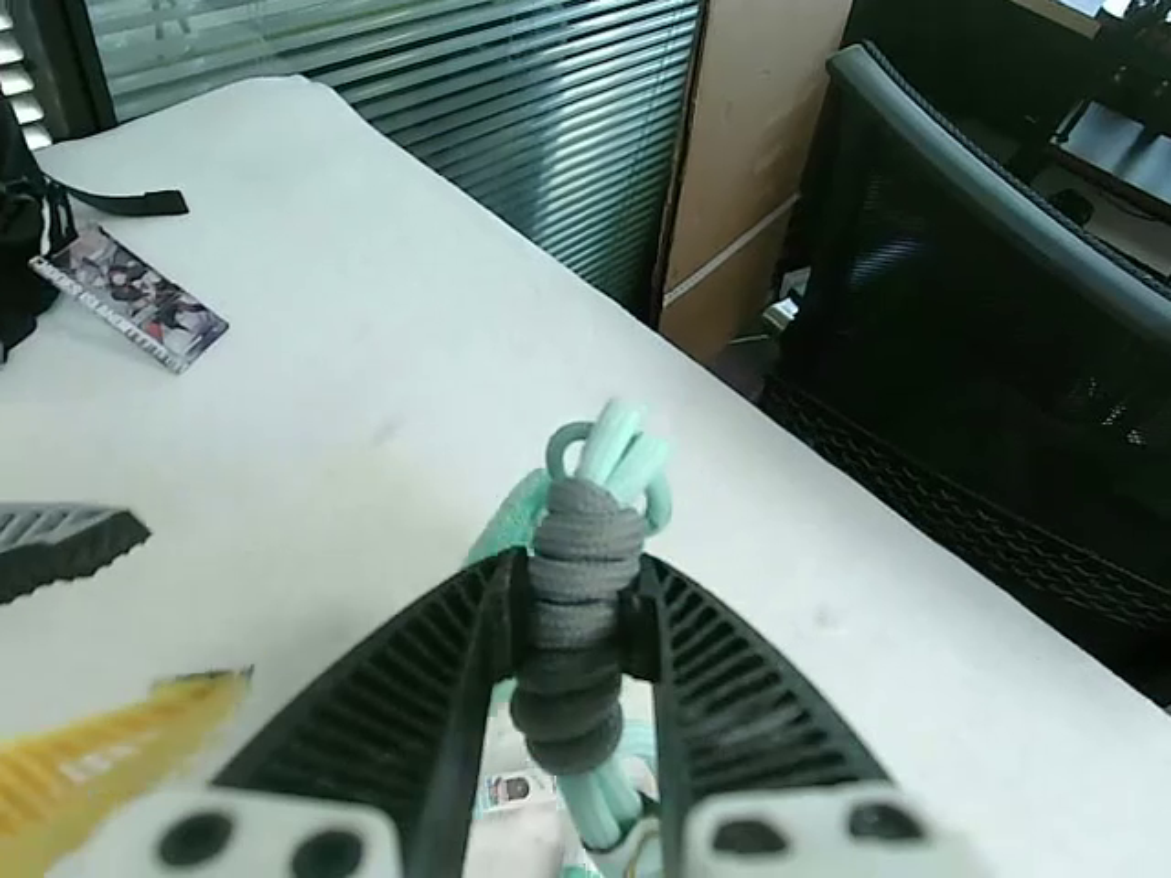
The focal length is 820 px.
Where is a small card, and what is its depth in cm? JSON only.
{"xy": [130, 291], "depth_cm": 49.5}
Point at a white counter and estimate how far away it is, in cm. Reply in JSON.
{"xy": [273, 366], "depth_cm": 50.9}
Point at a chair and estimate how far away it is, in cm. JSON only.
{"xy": [990, 331], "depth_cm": 52.0}
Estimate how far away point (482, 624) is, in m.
0.112
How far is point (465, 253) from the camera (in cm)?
60.2
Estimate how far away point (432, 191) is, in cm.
63.7
